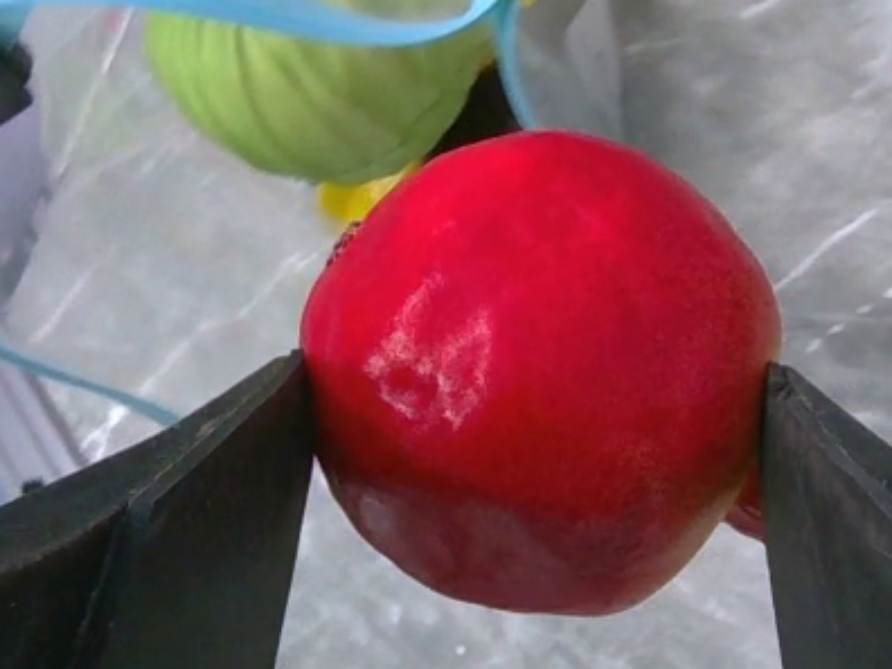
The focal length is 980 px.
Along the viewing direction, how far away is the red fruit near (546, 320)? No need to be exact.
12 cm or so.
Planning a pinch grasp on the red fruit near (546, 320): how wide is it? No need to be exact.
Something like 6 cm.
